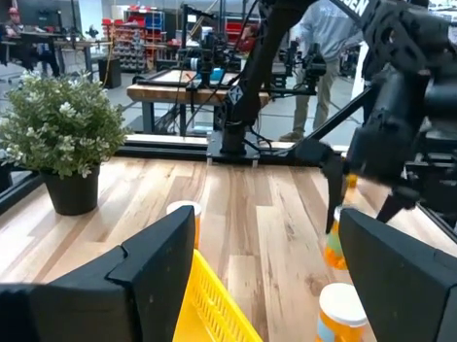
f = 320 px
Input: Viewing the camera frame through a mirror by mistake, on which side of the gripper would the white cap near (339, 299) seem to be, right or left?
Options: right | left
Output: left
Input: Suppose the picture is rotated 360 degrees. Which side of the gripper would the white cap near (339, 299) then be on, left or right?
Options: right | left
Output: right
